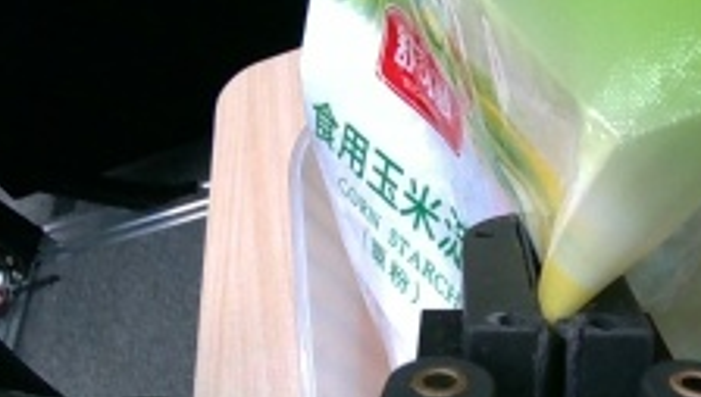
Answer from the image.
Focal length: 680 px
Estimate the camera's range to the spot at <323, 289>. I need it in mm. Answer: Roughly 180 mm.
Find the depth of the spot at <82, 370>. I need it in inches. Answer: Its depth is about 45.1 in.
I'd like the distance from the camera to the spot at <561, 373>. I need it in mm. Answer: Somewhere near 77 mm.
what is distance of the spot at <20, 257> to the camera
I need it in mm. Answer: Close to 1279 mm.
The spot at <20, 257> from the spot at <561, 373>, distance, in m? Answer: They're about 1.342 m apart.
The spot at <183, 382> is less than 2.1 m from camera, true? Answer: yes
